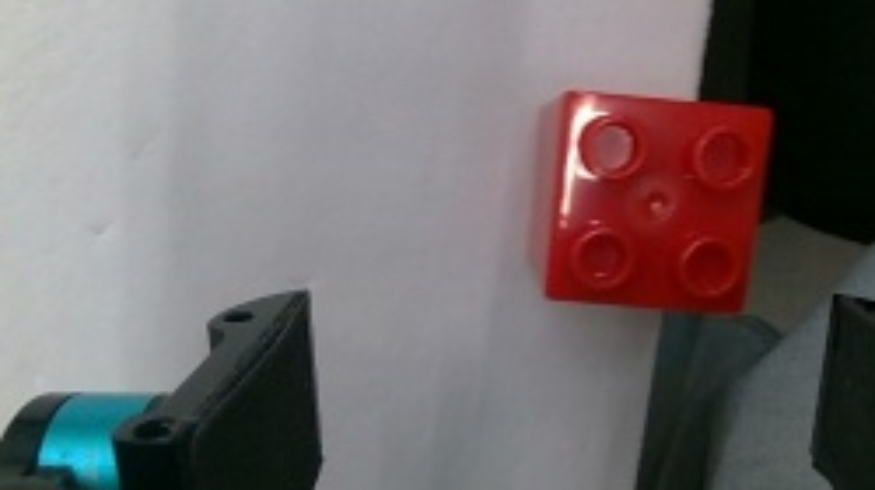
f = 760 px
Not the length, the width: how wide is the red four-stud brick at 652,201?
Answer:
Around 0.031 meters across.
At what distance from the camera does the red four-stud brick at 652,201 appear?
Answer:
That's 0.113 meters.
